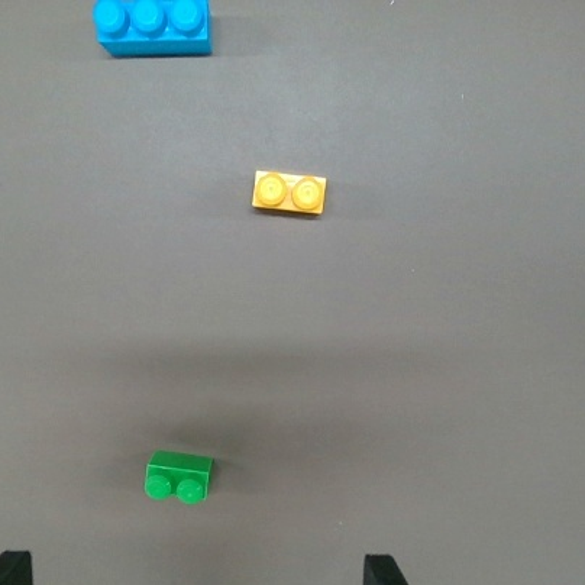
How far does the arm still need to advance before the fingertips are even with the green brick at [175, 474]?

15 in

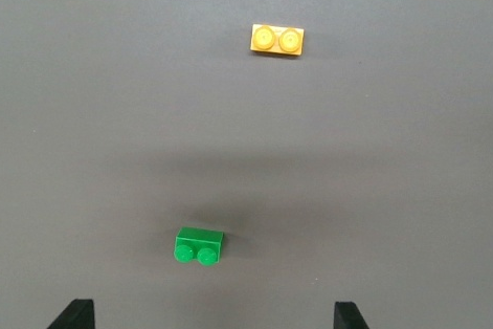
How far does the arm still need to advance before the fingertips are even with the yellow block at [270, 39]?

14 in

